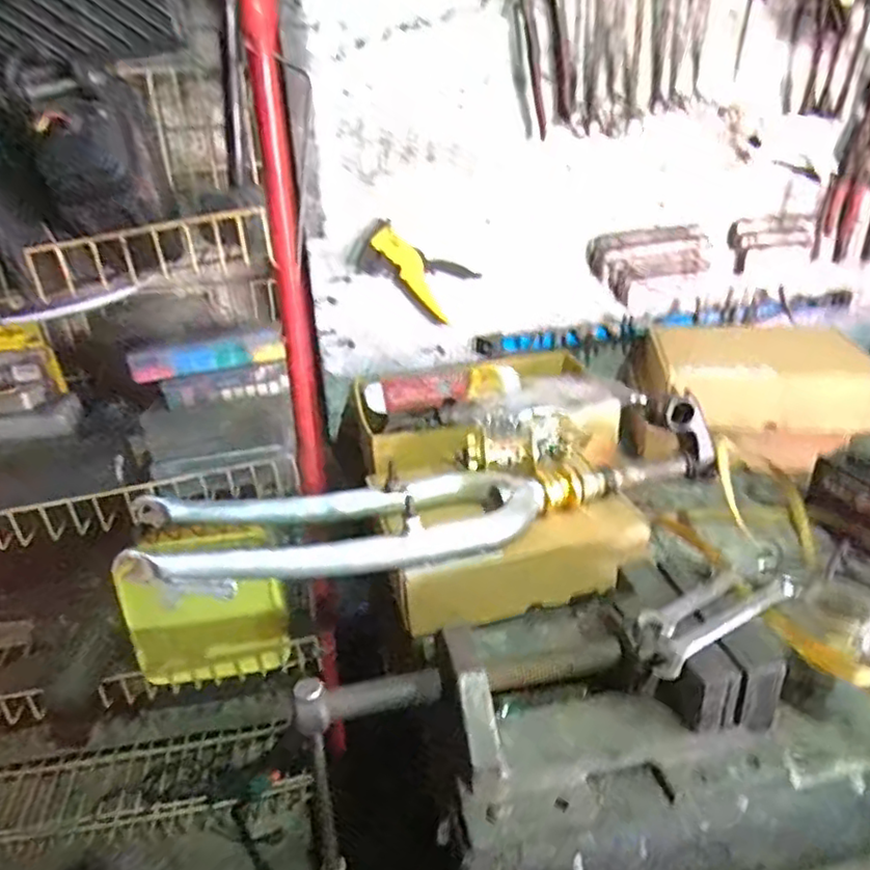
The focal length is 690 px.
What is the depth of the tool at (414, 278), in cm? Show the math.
Edge pixels: (370, 235), (450, 321)
True span across the view ~ 16.4 cm
Span in pixels = sqrt((450 - 370)**2 + (321 - 235)**2) = 117 px
Distance from the camera = focal length * true span / span in pixels = 690 * 16.4 / 117 = 96.7 cm
